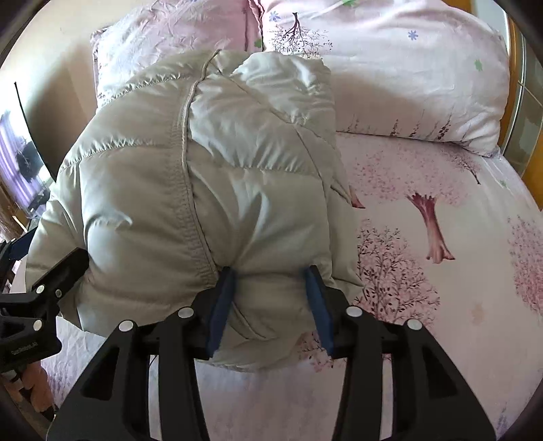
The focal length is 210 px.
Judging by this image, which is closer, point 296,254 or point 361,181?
point 296,254

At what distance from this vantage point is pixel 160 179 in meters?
0.103

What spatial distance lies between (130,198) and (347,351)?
0.404ft

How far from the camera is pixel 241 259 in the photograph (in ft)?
0.359

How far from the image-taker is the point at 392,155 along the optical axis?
0.266 m

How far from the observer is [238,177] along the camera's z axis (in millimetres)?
109

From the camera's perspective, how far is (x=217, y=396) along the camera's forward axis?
104 millimetres

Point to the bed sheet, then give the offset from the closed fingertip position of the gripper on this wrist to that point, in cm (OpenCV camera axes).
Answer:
[424,237], offset (15.4, -1.9, 4.1)

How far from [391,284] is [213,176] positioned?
0.156m

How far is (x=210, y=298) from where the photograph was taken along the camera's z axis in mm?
84

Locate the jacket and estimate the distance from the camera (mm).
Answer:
(210, 176), 108 mm

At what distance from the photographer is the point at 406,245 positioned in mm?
169

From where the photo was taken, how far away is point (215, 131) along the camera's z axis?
110mm

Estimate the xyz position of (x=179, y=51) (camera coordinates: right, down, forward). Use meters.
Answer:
(-0.168, -0.309, 0.261)

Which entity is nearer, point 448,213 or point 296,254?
point 296,254

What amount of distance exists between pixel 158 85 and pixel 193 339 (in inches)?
7.11

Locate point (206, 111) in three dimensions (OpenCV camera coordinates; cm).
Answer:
(-4.1, -6.9, 11.4)

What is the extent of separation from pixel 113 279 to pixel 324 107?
178mm

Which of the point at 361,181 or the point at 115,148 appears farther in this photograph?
the point at 361,181
